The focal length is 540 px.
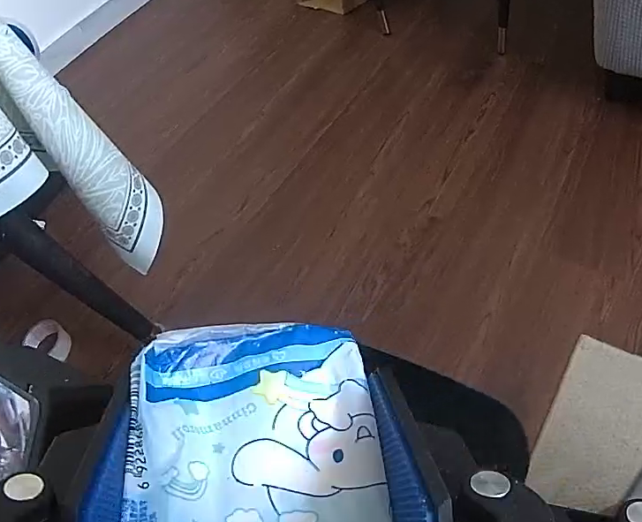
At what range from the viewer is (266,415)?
106mm

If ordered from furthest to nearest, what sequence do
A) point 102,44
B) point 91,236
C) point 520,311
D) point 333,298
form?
1. point 102,44
2. point 91,236
3. point 333,298
4. point 520,311

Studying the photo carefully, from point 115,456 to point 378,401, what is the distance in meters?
0.053

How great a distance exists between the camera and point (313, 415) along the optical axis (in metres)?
0.108

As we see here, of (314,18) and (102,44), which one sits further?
(102,44)

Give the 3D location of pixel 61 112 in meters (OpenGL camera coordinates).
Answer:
(-0.204, 0.118, -0.384)

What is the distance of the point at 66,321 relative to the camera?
88.2 cm

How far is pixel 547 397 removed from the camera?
631mm

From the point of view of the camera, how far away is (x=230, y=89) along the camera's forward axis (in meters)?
1.221

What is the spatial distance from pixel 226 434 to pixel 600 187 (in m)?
0.867

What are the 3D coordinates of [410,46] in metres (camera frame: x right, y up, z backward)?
(0.214, 0.487, -1.169)

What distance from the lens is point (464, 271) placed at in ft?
2.541

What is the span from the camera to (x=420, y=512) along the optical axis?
79mm

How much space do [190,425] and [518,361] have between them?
643 millimetres

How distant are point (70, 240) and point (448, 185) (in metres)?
0.733

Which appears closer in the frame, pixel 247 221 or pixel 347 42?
pixel 247 221

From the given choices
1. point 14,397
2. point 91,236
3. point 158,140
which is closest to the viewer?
point 14,397

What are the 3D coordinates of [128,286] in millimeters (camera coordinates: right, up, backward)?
(-332, -46, -901)

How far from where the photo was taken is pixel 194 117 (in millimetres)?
1180

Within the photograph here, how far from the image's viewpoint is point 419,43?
1.169 meters

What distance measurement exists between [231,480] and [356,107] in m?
1.037

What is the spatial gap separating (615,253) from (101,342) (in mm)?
823

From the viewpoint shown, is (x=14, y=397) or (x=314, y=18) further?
(x=314, y=18)
